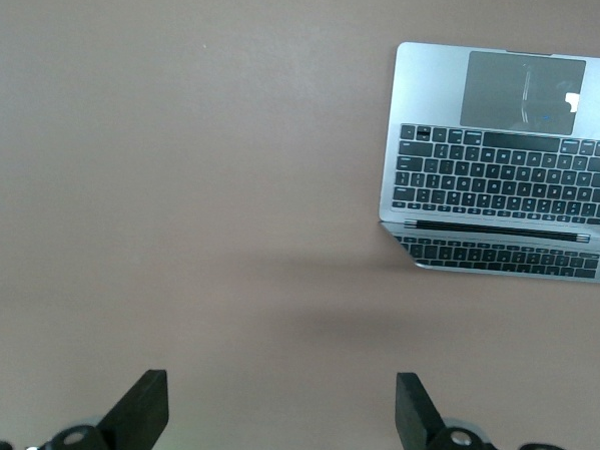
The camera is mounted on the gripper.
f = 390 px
Q1. Between point 181,341 and point 405,96, what's closest to the camera?
A1. Going with point 405,96.

Q2. In this picture, how far from the camera is the laptop at 500,163 in millimetres?
A2. Depth: 465 mm.

Q3. Along the viewing direction, how far away is point 576,227 in millimetres?
A3. It's about 474 mm away.

Q4. Compute the depth of point 346,294 in camera coordinates. In millimetres, please.
A4. Estimated at 507 mm.

Q5. What is the distance between the camera and point 5,265 in millimetres?
A5. It's roughly 520 mm from the lens.

